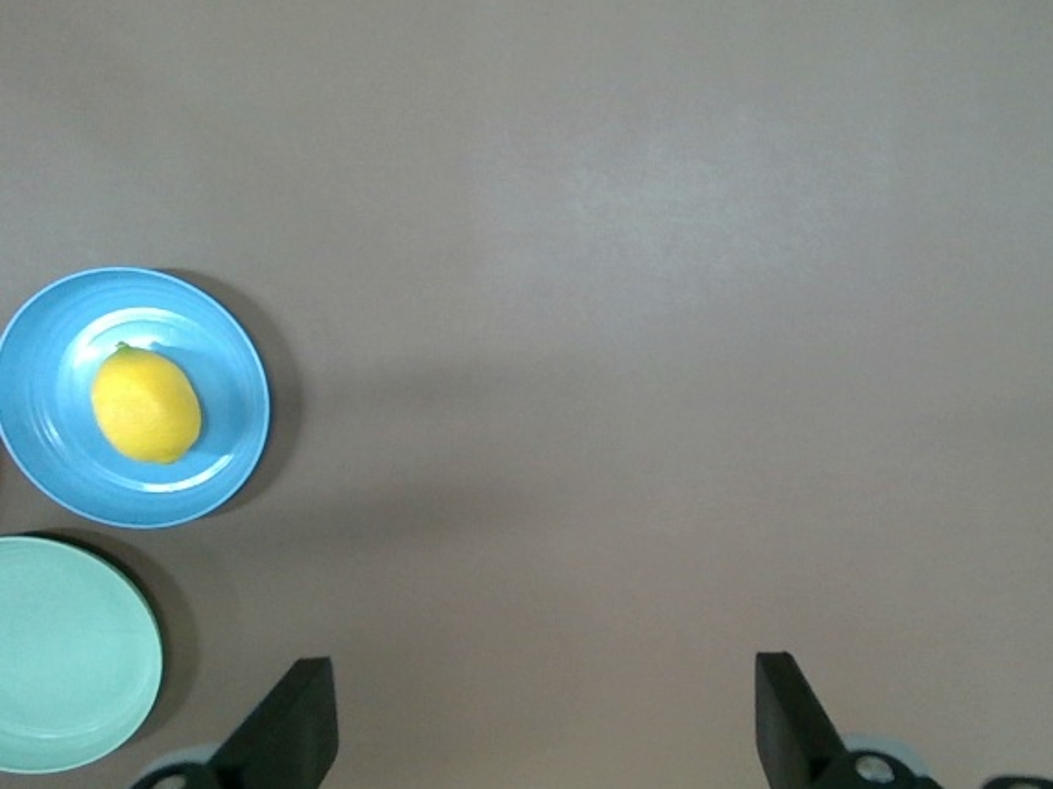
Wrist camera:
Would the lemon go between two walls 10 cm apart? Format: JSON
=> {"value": true}
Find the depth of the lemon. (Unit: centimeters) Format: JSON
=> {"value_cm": 48.5}
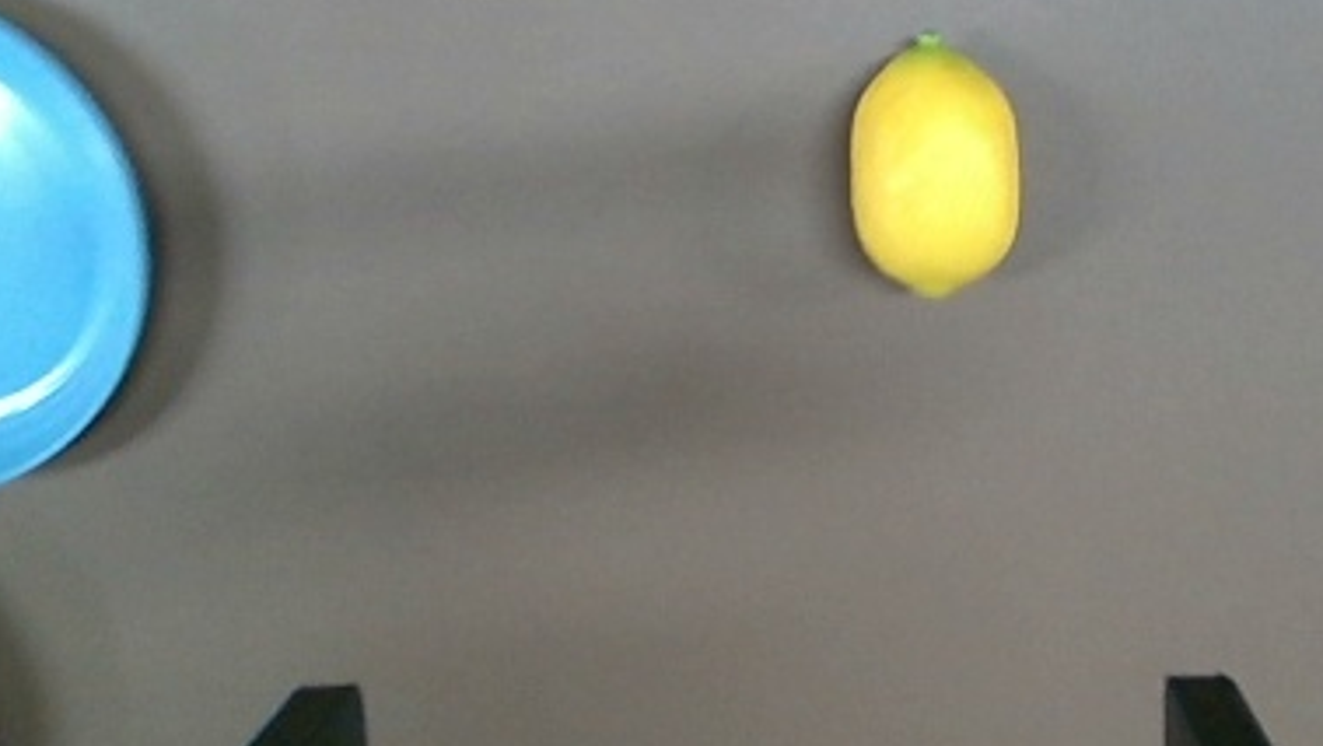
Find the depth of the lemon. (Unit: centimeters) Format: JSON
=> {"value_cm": 45.4}
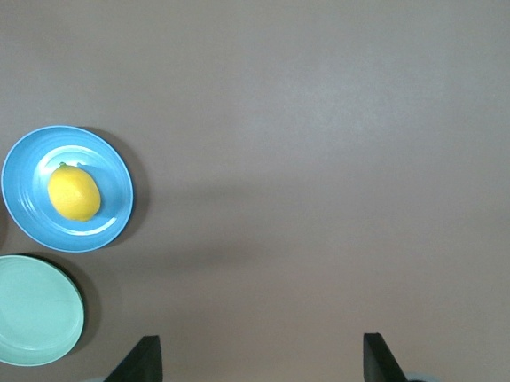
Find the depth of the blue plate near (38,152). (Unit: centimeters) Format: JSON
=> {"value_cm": 51.9}
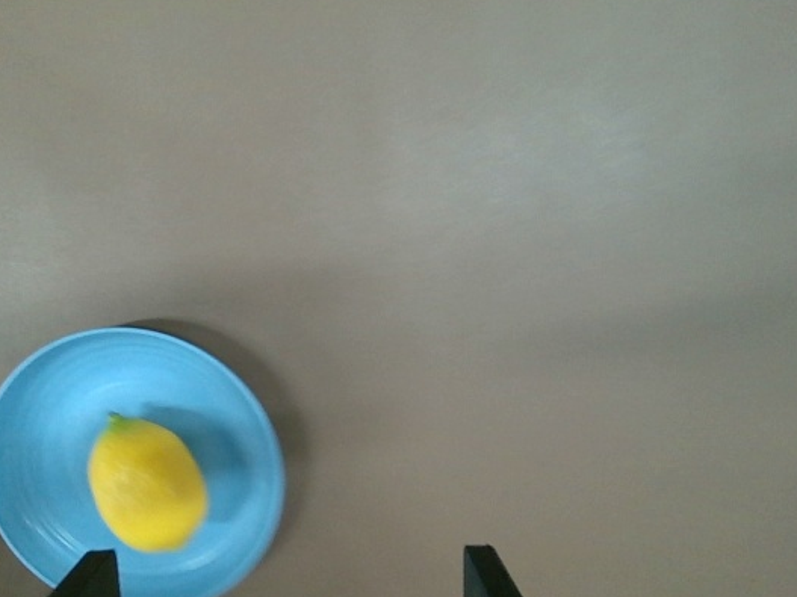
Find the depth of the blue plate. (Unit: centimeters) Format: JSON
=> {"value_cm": 38.3}
